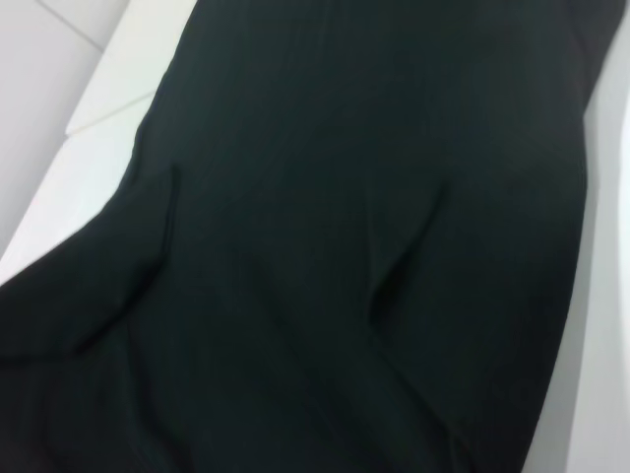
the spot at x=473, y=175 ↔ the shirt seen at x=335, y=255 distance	93 millimetres.
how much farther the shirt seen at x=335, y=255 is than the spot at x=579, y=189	58 millimetres.
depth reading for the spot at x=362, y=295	324 millimetres.
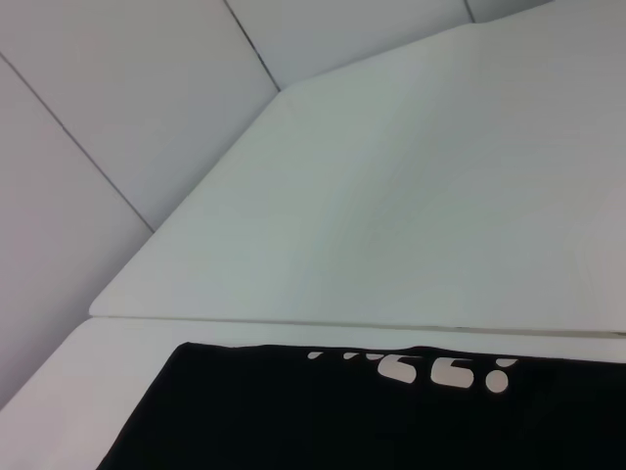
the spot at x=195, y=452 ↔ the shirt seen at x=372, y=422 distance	161 millimetres.
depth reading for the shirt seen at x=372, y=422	417 millimetres.
